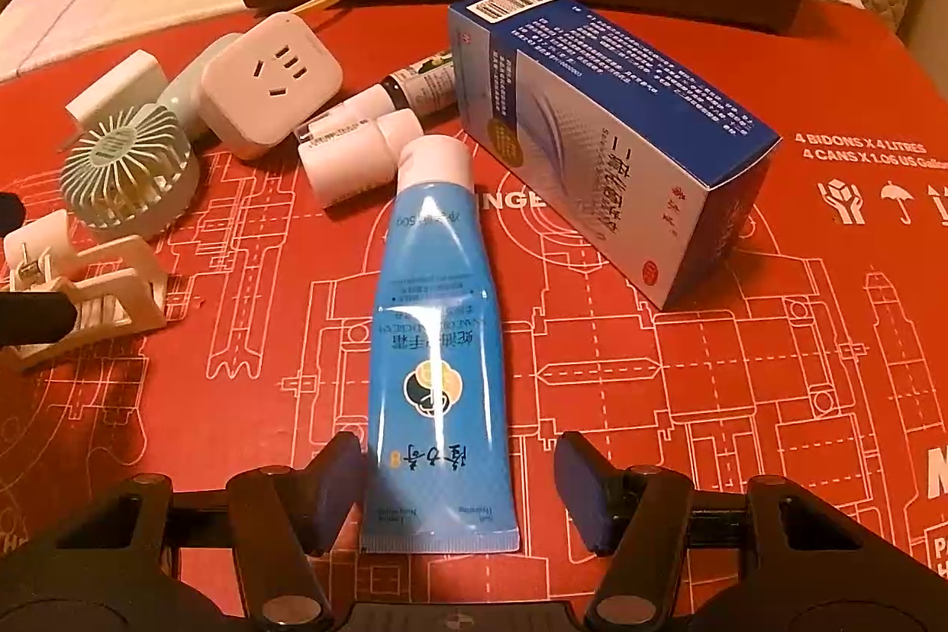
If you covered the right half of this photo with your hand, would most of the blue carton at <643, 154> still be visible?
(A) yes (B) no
B
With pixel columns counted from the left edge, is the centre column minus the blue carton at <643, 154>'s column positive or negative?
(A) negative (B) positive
A
